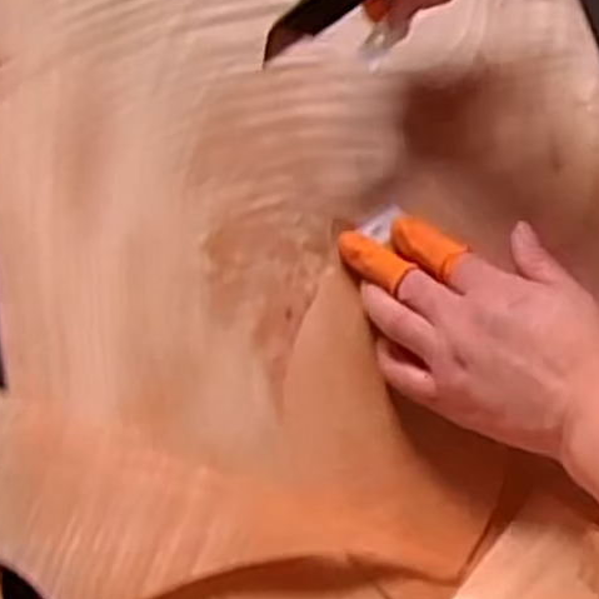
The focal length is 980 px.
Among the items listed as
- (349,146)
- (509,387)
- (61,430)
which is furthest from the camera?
(349,146)

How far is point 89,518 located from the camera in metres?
0.47

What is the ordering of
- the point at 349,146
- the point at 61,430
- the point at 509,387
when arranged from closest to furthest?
the point at 509,387 < the point at 61,430 < the point at 349,146

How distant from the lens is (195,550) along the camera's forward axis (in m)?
0.47

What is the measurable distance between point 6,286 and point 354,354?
185 millimetres

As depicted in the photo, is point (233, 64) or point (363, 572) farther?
point (233, 64)

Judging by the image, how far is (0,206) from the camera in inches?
20.63

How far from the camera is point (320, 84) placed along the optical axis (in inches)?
21.26

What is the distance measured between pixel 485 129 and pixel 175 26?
18.4 cm

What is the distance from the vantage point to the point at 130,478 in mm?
480

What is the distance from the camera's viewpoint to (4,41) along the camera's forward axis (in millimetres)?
547

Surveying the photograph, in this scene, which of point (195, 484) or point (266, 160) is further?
point (266, 160)

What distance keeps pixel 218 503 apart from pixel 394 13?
10.30 inches

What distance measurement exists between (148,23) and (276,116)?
0.309 ft

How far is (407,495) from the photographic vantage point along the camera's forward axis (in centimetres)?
48.1

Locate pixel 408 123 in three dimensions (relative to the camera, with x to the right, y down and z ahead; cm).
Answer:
(6.0, -9.7, 53.5)

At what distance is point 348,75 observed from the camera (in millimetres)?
539

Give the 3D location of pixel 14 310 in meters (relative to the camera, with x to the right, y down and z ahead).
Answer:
(-0.148, 0.006, 0.505)

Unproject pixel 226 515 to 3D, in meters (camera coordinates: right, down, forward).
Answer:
(-0.035, 0.105, 0.475)

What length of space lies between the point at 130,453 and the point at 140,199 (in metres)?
0.14

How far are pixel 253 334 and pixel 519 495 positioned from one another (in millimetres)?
155

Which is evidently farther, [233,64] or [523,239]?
[233,64]

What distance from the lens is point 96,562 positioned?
18.40 inches
